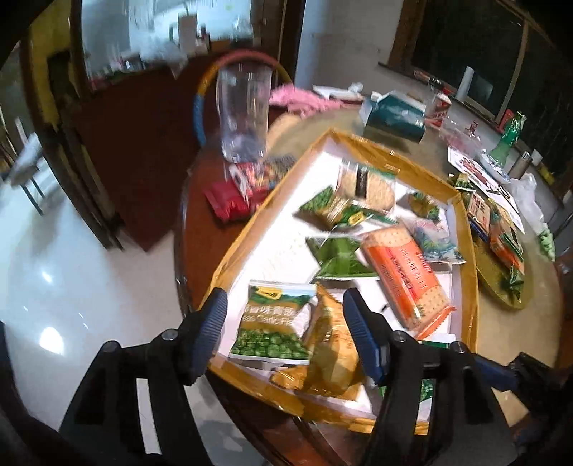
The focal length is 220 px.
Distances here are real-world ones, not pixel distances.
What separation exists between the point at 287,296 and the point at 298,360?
0.157 ft

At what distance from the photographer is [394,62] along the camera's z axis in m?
1.042

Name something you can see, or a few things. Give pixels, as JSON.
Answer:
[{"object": "glossy white tiled floor", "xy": [72, 269]}]

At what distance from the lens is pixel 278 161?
0.300m

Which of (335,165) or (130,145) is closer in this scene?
(335,165)

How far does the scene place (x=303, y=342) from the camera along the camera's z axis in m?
0.135

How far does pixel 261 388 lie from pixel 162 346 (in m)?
0.075

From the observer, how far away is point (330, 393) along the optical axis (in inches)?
4.80

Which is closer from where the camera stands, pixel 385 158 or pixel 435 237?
pixel 435 237

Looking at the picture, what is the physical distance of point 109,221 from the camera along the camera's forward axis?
91.9 cm

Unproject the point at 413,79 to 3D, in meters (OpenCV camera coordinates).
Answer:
(0.910, -1.115, 1.052)

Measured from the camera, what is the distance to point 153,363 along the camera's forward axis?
0.057 m

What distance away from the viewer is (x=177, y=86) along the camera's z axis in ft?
2.557

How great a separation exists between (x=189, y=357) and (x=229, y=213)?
203 mm

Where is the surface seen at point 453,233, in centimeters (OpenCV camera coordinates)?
(23.3, -0.5, 23.8)

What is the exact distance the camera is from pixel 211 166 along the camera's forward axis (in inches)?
13.03

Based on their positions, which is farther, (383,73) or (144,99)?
(383,73)

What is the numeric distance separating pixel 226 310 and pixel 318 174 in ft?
0.726
